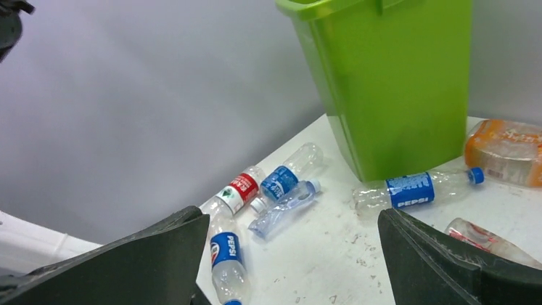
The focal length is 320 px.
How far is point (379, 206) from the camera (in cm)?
58.2
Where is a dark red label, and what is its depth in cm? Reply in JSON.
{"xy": [243, 183], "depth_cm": 74.4}
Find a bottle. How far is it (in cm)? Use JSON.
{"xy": [525, 154], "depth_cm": 51.8}
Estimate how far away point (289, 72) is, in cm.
94.4
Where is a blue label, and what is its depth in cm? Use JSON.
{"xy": [410, 188], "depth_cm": 55.9}
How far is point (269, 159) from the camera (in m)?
0.901
